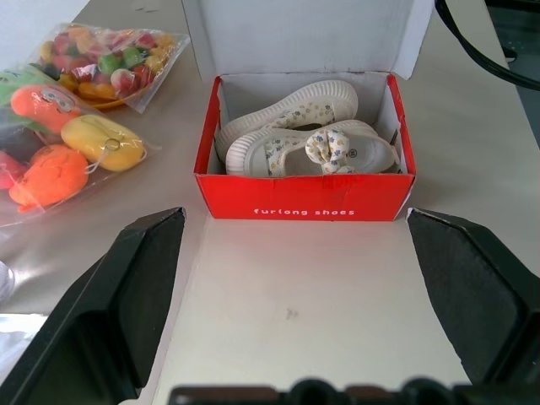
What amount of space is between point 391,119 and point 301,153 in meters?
0.11

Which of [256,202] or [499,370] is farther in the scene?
[256,202]

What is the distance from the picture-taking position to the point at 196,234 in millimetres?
332

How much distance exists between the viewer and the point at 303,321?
0.29 metres

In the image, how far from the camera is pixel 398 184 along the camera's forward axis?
0.887 ft

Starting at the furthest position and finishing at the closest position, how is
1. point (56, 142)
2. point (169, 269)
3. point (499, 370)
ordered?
point (56, 142)
point (169, 269)
point (499, 370)

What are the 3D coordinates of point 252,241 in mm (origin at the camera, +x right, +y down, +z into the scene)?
(-17, 37, 325)

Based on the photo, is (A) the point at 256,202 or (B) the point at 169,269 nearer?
(B) the point at 169,269

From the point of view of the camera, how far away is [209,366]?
0.892ft

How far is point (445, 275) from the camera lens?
0.08 m

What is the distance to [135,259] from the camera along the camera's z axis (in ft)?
0.22

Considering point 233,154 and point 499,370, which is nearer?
point 499,370

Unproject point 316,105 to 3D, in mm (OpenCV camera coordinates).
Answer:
(46, -97, 327)

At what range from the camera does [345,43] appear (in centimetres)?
31.6

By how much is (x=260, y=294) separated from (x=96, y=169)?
0.22m

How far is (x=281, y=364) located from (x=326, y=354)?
1.50 inches

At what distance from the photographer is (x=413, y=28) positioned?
0.29m

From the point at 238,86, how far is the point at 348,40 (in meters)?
0.12

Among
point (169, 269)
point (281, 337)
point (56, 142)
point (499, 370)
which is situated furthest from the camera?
point (56, 142)

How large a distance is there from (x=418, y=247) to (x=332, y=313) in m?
0.21

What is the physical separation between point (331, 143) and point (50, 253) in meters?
0.28

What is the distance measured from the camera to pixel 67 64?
42.8 centimetres

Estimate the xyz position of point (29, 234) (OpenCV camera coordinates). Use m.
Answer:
(-0.242, 0.030, 0.332)
